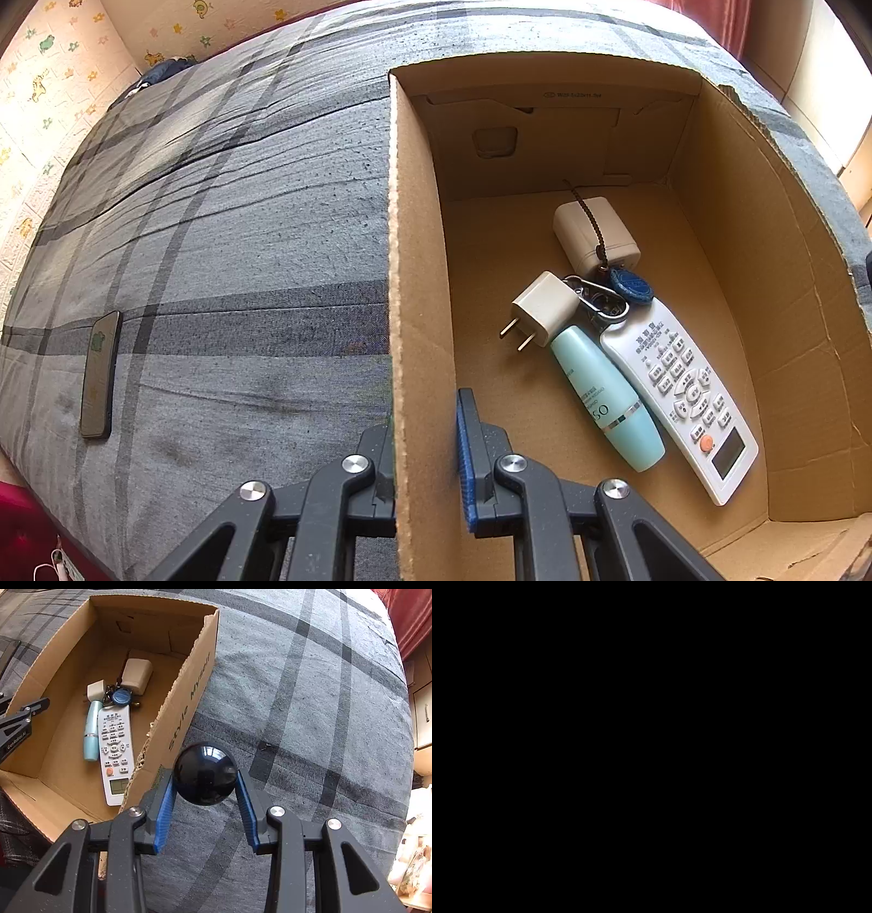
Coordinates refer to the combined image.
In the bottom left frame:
* **the black ball seen at (205, 773) est. width:** 1.4 inches
* **camera depth of the bed seen at (305, 663):** 12.4 inches
* **true distance the black ball seen at (205, 773) to the bed seen at (305, 663):** 12.4 inches
* **the black ball seen at (205, 773) z-depth:** 4.0 inches
